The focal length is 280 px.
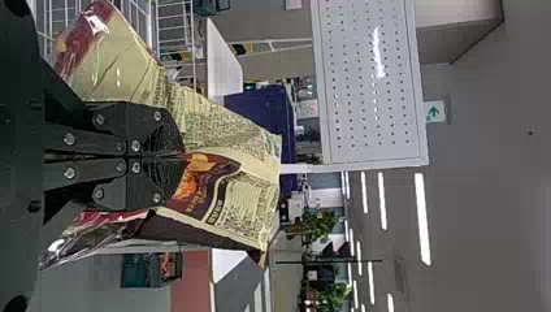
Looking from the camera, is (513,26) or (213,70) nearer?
(213,70)

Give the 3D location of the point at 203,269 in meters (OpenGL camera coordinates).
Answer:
(-0.610, -0.919, -2.245)

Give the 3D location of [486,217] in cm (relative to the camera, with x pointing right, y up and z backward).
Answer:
(180.4, -54.9, -243.7)

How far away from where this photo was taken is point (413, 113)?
1.713 ft

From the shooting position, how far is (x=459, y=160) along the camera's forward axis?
282.9cm

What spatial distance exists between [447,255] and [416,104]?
11.037 ft

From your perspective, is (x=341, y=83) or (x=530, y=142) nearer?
(x=341, y=83)

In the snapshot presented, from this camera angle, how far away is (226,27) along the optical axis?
7.903 ft

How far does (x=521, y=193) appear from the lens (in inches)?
78.91

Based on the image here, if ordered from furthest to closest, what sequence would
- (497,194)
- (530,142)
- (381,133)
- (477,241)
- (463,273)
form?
(463,273), (477,241), (497,194), (530,142), (381,133)

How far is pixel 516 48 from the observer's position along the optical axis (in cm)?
196.1

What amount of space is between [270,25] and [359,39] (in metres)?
2.00

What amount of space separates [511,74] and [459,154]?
3.247ft

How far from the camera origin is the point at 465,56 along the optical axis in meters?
2.60

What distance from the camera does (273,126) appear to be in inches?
54.66

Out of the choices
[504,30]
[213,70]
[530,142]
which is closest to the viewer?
[213,70]

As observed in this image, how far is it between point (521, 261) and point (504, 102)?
3.899 feet

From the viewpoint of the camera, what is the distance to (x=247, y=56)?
244.8 cm

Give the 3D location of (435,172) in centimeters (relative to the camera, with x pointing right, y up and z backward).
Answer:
(185.7, -20.8, -333.7)

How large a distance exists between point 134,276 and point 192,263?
0.54m

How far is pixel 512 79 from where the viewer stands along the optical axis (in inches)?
79.48

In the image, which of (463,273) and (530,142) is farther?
(463,273)

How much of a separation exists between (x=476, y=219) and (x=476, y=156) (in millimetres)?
587
